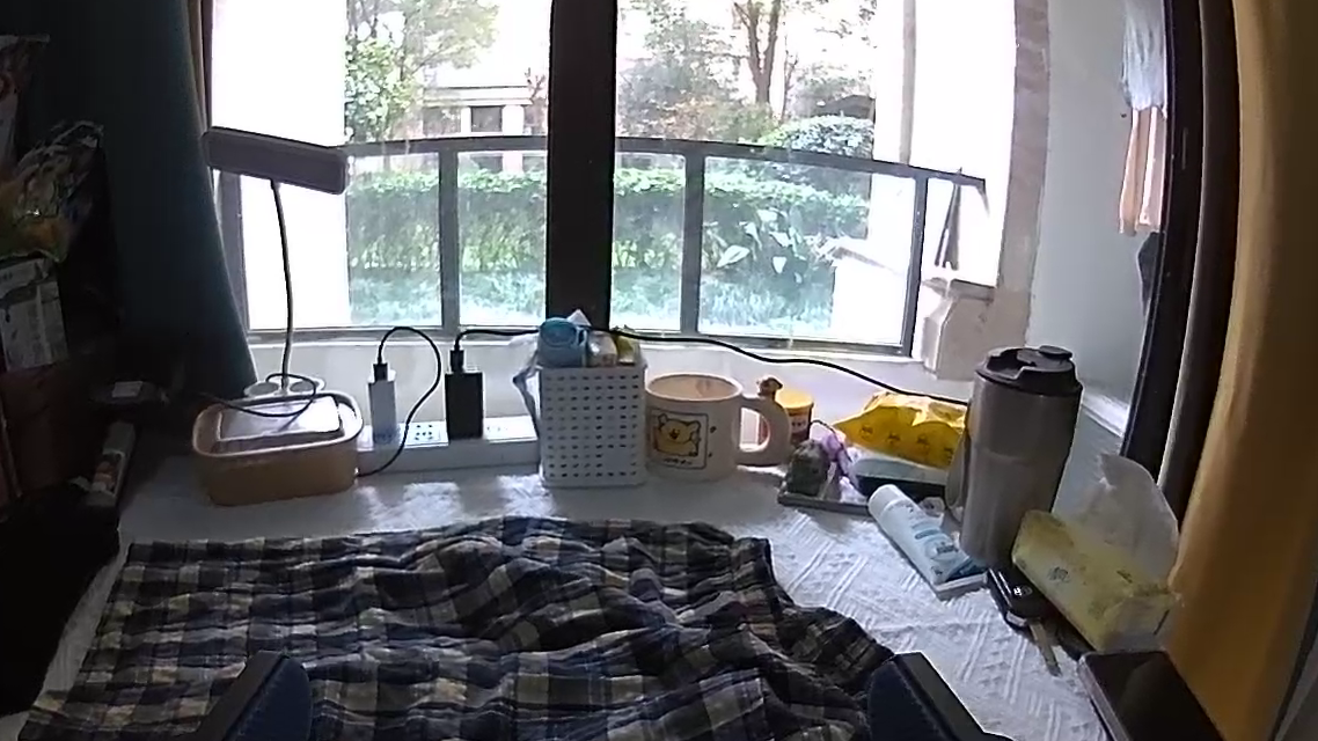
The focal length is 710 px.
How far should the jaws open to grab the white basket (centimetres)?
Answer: approx. 9.5cm
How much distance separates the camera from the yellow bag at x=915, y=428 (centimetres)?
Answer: approx. 60.2cm
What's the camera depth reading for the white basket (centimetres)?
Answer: approx. 63.0cm
